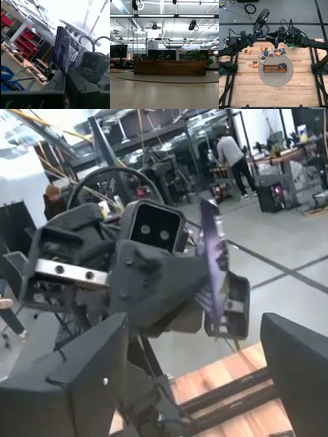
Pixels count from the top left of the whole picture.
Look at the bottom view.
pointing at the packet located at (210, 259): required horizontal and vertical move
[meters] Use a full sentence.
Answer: The horizontal and vertical correction to target the packet located at (210, 259) is 0.009 metres to the right and 0.011 metres up.
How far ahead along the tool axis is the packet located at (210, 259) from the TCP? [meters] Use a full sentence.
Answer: The forward distance from the fingertips along the approach axis to the packet located at (210, 259) is 0.044 metres.
